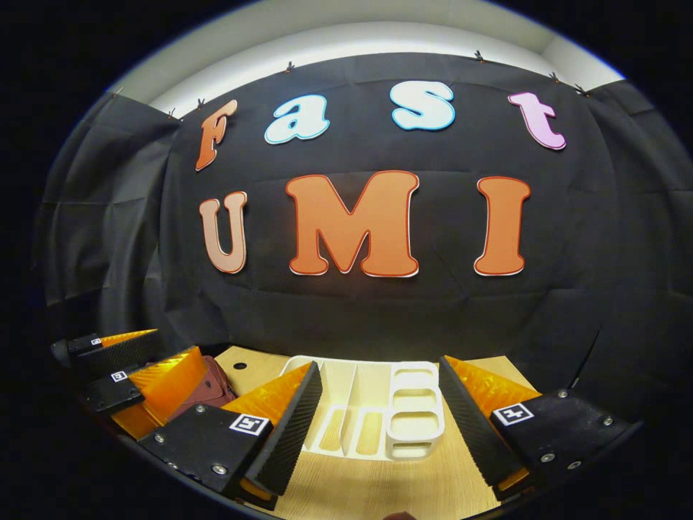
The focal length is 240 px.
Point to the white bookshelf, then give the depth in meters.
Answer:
(403, 415), 0.319 meters

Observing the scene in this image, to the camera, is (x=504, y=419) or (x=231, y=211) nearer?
(x=504, y=419)

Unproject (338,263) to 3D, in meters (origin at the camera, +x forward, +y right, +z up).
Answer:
(0.630, -0.023, -0.010)

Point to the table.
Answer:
[382,491]

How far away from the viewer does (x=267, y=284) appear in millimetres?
725

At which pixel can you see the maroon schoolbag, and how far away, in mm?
[208,390], 443 mm

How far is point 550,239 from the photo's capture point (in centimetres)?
46.5

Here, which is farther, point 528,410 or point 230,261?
point 230,261

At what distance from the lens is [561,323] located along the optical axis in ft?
1.640

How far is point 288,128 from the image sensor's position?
2.019 ft

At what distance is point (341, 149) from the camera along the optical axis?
0.578 m

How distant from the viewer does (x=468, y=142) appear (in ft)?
1.584

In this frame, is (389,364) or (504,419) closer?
(504,419)

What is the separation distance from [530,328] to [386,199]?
64.8cm

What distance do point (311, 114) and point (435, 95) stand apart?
0.386 meters

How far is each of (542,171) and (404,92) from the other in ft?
1.594

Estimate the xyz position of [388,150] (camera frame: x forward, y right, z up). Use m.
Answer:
(0.544, 0.102, 0.327)

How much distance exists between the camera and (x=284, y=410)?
0.088 metres

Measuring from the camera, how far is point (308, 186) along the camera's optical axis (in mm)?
605

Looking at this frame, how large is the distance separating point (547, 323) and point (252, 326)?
104.6cm
